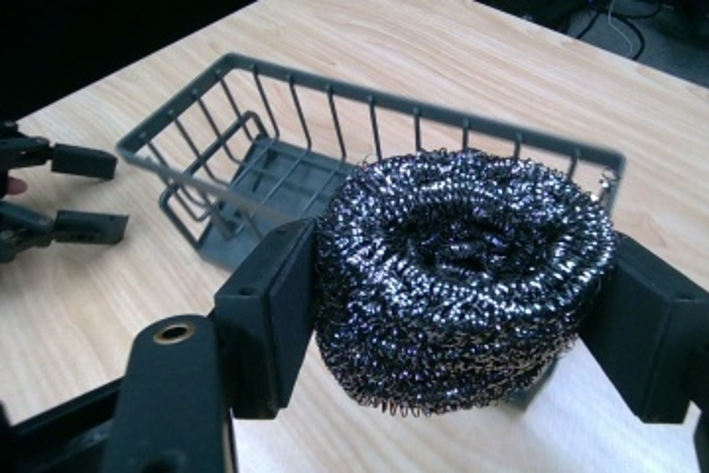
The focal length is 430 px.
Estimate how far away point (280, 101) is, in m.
0.390
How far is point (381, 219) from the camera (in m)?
0.088
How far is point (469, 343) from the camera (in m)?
0.075
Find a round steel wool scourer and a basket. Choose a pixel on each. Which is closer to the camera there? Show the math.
Round steel wool scourer: pixel (467, 241), depth ≈ 9.1 cm
Basket: pixel (253, 144), depth ≈ 29.9 cm
Compare the depths: 9.1 < 29.9
Closer: round steel wool scourer
